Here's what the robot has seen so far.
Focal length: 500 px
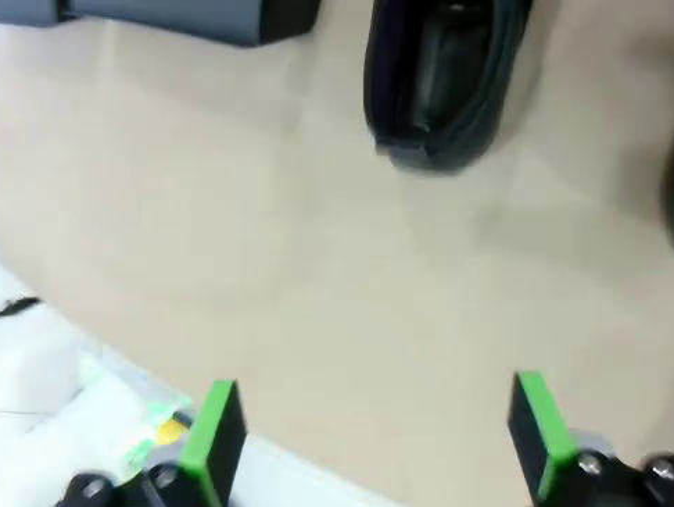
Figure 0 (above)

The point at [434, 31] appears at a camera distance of 28.0 cm.
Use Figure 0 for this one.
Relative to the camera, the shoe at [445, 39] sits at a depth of 27.9 cm.
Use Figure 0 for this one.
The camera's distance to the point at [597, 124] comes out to 25.9 cm.
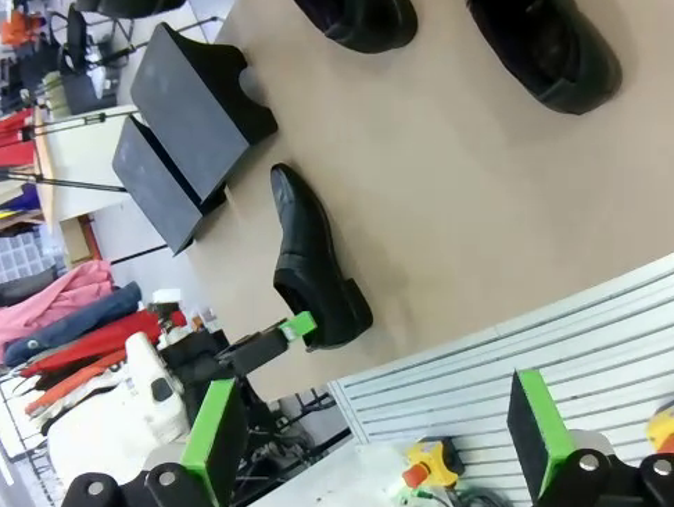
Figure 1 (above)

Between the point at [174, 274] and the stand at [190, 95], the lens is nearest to the stand at [190, 95].
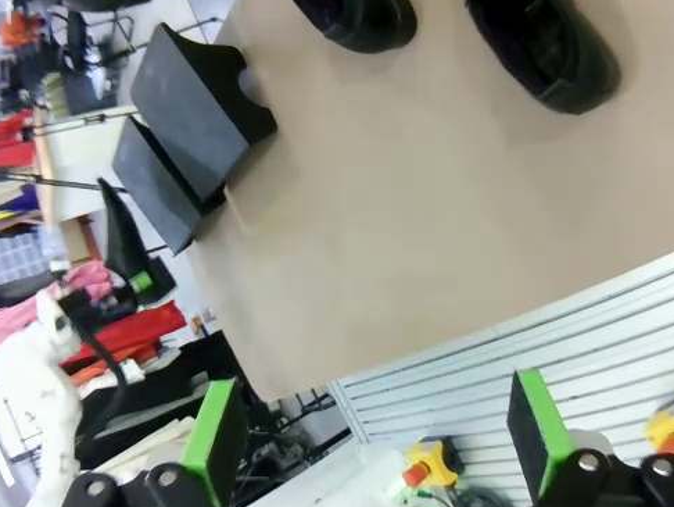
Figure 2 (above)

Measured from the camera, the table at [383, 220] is 62.3 cm away.
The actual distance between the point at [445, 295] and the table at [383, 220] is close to 12.2 cm.
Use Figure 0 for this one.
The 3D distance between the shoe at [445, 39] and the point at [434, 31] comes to 0.8 cm.
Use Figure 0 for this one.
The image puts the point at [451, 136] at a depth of 21.9 cm.
